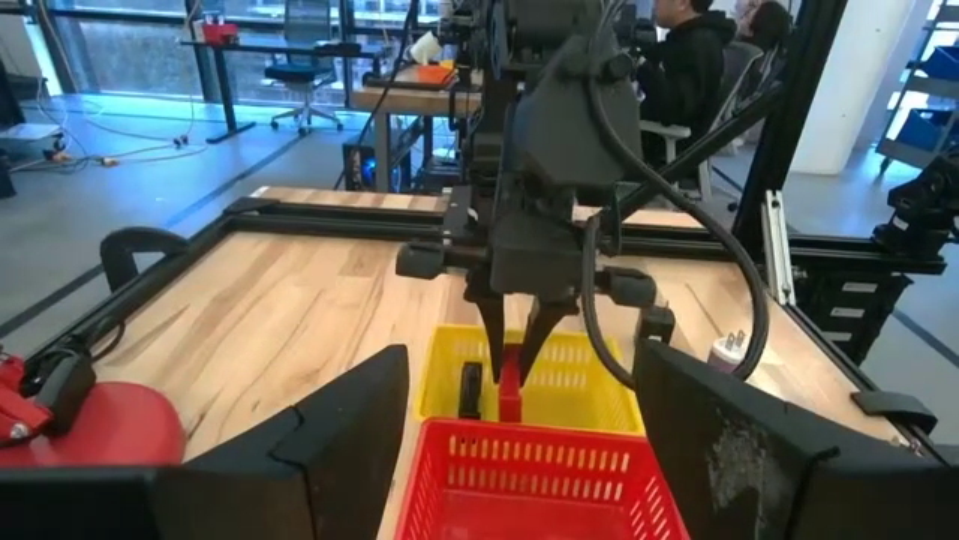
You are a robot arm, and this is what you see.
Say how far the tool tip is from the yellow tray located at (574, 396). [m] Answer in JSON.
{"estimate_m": 0.329}
